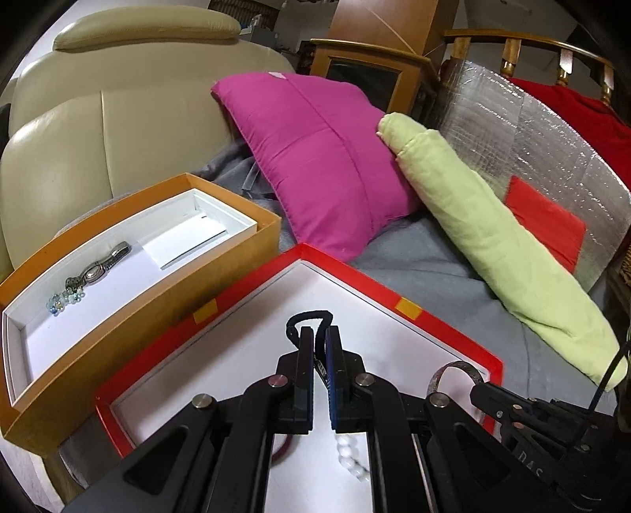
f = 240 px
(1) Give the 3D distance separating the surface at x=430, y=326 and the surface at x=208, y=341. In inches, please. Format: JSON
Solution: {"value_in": 8.4}
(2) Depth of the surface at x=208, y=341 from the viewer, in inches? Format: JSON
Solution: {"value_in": 7.5}
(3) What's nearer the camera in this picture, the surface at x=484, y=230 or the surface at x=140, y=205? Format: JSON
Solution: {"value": "surface at x=140, y=205"}
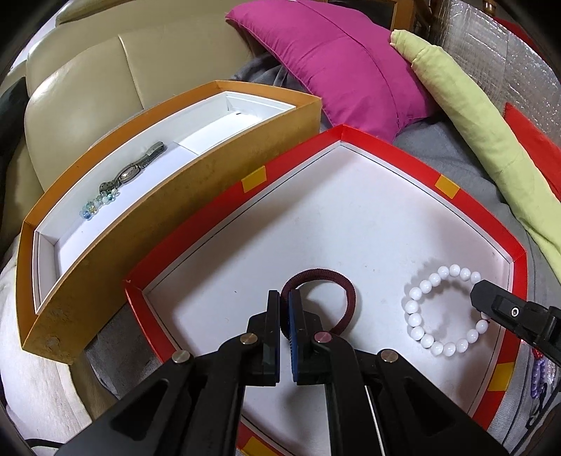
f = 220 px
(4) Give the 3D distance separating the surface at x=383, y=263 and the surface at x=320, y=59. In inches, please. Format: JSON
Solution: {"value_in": 10.9}
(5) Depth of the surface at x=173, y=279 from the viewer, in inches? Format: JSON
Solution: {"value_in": 5.6}
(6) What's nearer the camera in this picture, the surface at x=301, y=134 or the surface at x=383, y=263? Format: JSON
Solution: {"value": "surface at x=383, y=263"}
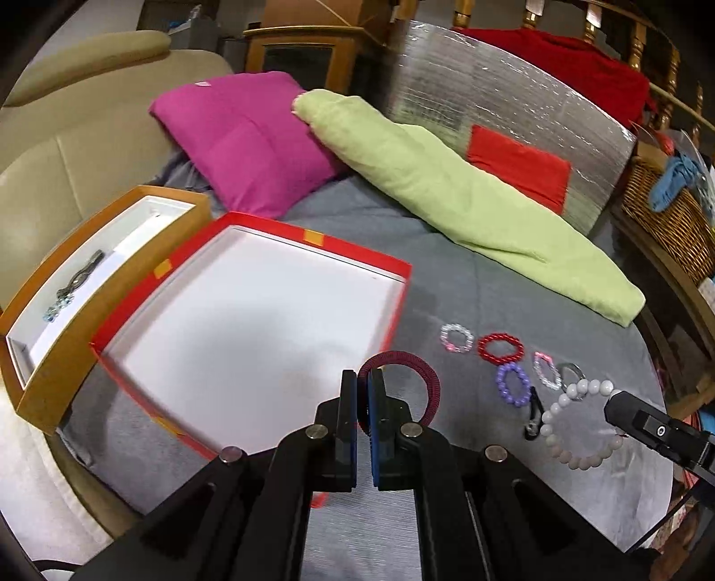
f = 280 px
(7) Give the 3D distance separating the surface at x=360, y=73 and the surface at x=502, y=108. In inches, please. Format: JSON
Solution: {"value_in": 20.3}
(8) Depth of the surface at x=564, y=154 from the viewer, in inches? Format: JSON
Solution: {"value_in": 26.9}
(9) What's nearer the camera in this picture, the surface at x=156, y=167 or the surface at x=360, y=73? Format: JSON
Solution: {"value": "surface at x=156, y=167"}
